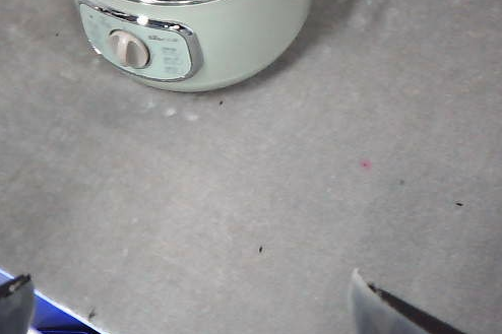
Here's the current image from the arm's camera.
1. Along the line the hand is pointing, how far ahead of the fingertips does the pot seen at (207, 40) lie? Use centimetres. A rough figure will do. Say it as you would aloud.
Thirty centimetres
2. Tell me whether the pot seen at (207, 40) is above or below the gripper axis in the wrist view, and how far. Use centimetres. A rough figure will do. Say it as you would aloud.
Six centimetres up
